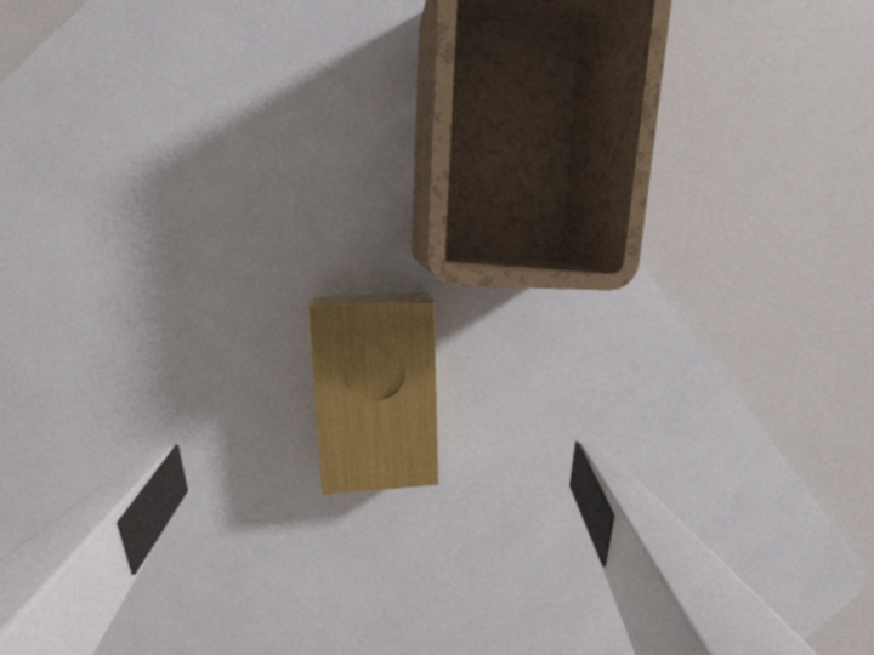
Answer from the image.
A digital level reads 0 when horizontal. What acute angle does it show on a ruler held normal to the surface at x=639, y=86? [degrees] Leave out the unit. 1
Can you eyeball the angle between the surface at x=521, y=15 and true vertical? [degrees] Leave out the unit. 0
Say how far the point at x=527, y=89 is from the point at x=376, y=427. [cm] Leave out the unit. 15
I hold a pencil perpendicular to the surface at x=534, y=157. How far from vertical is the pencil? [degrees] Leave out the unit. 0
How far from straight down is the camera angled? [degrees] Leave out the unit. 14
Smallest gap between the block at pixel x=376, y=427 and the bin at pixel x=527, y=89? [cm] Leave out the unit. 1
